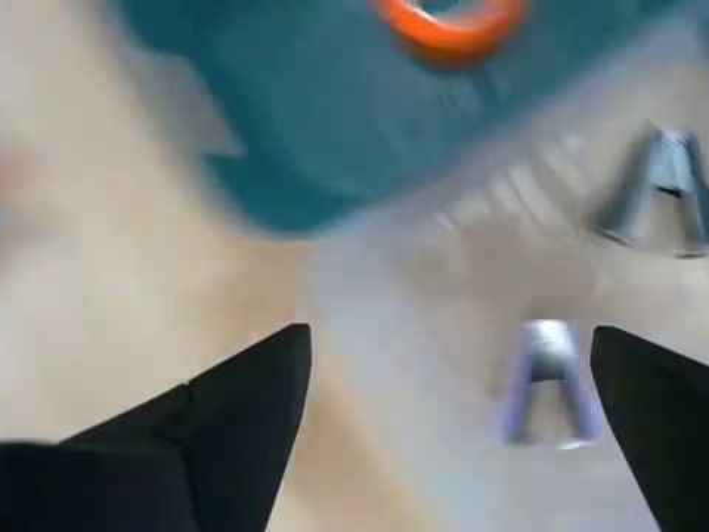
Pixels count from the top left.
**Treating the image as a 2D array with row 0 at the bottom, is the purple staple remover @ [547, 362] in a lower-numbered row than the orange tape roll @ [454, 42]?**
Yes.

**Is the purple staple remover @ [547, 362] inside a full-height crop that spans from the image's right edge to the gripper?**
Yes.

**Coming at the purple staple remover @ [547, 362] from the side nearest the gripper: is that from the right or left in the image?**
Left.

